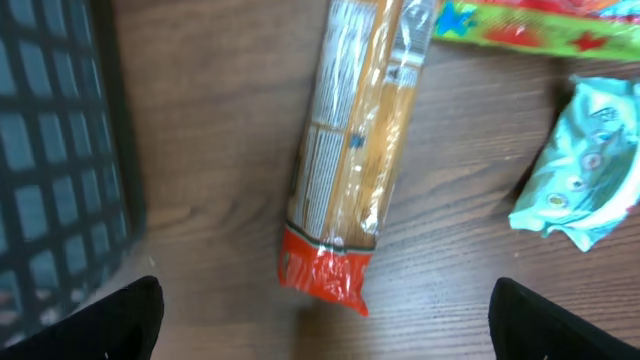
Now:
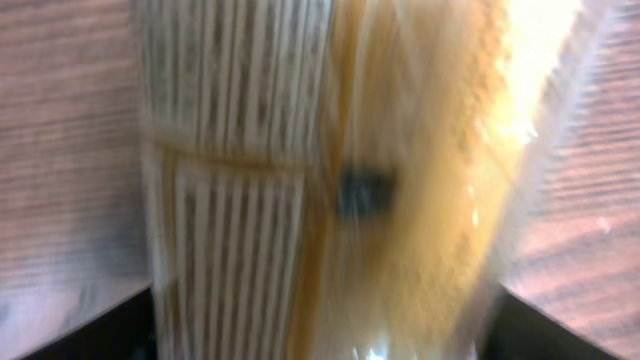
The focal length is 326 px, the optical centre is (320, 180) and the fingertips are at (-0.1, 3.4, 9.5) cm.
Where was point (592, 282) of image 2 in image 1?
[456, 201]
